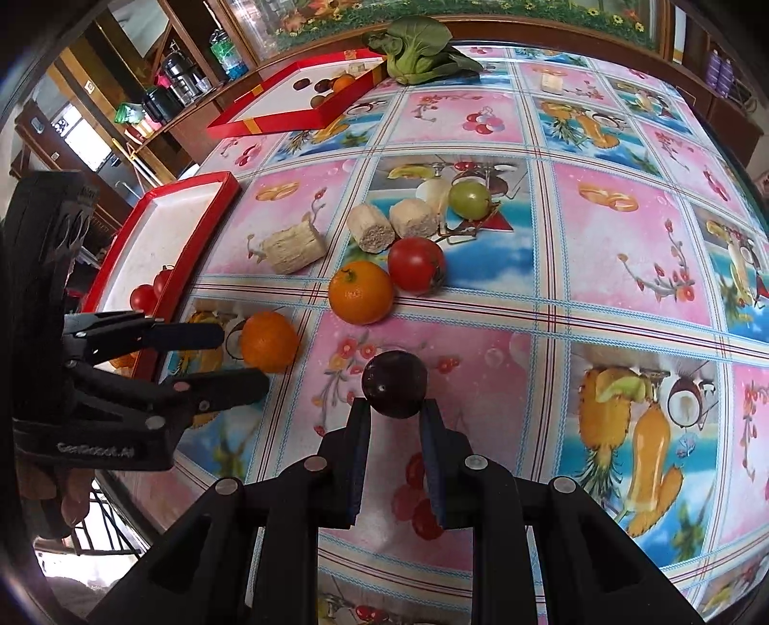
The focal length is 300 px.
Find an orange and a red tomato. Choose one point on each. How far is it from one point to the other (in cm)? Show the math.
Orange: at (361, 292), depth ≈ 14.5 cm
Red tomato: at (415, 259), depth ≈ 14.5 cm
Gap across the image ≈ 3.1 cm
Depth gap = 14.5 - 14.5 = 0.0 cm
Distance = √(gap across the image² + depth gap²) = √(3.1² + 0.0²) = 3.1 cm
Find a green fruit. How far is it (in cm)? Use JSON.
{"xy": [468, 196], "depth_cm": 16.3}
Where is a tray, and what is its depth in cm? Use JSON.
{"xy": [260, 111], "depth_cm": 35.5}
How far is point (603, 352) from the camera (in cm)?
13.0
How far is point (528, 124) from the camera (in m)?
0.21
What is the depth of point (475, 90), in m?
0.25
